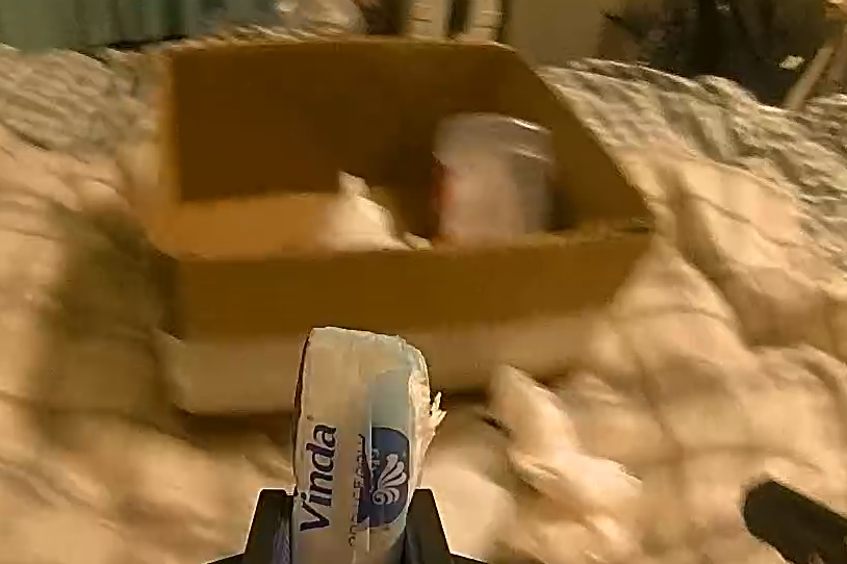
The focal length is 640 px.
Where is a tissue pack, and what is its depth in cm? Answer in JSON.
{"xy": [356, 468], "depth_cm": 10.3}
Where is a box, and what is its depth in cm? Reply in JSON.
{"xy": [398, 260], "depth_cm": 23.2}
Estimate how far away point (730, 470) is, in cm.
27.5
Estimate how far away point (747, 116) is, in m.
0.54
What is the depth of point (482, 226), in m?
0.33
